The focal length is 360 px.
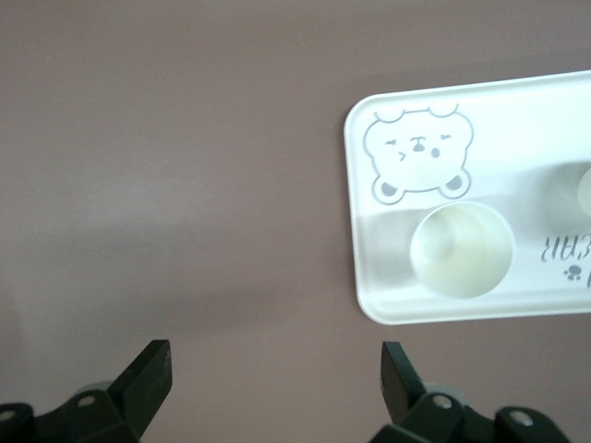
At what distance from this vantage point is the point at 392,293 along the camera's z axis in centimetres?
35.6

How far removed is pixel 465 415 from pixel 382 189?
0.872 ft

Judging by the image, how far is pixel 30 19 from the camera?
36.4 centimetres

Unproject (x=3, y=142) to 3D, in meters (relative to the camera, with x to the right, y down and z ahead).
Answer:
(-0.315, -0.089, 0.379)

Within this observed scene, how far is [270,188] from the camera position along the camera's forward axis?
0.36 metres

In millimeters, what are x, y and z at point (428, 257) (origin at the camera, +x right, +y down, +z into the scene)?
(127, 31, 351)

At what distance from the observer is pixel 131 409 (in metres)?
0.12

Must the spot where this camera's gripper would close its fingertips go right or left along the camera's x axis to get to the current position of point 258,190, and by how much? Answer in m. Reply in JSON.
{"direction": "left", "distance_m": 0.030}

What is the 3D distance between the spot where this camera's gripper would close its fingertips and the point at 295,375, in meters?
0.23

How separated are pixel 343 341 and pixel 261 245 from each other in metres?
0.13

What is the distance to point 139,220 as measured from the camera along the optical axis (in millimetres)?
375

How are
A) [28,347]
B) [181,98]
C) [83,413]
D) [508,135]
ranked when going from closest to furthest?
1. [83,413]
2. [508,135]
3. [181,98]
4. [28,347]

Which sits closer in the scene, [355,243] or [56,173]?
[355,243]

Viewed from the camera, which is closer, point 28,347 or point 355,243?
point 355,243

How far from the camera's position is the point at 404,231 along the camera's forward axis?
1.150 ft

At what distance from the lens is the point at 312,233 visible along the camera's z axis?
361 millimetres

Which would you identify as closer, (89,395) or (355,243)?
(89,395)

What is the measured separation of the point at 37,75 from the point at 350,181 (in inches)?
13.45

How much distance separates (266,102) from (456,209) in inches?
8.37

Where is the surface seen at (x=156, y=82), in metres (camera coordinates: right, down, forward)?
(-0.143, -0.144, 0.359)

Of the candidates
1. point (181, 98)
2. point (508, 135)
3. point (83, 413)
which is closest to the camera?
point (83, 413)

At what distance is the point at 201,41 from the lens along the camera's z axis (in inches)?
13.85

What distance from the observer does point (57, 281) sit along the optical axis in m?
0.39

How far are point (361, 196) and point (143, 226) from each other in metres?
0.23

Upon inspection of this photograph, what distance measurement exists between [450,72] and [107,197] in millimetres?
366

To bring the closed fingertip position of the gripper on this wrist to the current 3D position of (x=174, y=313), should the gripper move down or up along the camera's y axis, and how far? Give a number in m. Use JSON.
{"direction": "down", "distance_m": 0.032}

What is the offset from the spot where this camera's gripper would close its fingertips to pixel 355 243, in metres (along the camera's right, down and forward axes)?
(0.066, -0.045, 0.186)
